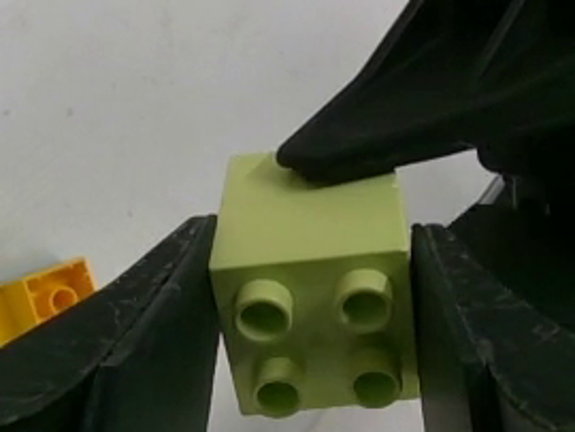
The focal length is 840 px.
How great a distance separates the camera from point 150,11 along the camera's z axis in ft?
1.652

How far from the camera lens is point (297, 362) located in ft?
0.451

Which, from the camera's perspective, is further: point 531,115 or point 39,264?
point 39,264

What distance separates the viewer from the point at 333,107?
15.6cm

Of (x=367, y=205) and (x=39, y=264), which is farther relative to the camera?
(x=39, y=264)

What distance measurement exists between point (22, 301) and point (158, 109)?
16.0 centimetres

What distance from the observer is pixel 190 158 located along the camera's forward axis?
505 millimetres

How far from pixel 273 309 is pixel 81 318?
0.130ft

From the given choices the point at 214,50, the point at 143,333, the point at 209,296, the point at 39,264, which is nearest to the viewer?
the point at 143,333

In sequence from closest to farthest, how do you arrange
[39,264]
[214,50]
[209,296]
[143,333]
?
[143,333]
[209,296]
[39,264]
[214,50]

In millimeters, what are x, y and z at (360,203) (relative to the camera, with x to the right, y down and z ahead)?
(12, -2, 140)

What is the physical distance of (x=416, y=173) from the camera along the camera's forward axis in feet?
2.084

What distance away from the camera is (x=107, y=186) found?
46.6cm

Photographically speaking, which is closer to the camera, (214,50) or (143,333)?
(143,333)

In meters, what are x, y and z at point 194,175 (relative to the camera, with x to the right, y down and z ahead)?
(-0.055, -0.025, 0.504)

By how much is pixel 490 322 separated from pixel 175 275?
4.4 centimetres

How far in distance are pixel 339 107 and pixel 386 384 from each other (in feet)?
0.168

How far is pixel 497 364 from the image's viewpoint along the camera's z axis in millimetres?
82

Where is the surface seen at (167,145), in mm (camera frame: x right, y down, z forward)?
(-70, -42, 495)

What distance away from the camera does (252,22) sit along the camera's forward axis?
55.5 centimetres

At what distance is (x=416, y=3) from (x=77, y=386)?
0.126 metres

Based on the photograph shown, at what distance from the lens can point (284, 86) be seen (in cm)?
56.3

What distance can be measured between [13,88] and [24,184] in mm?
51
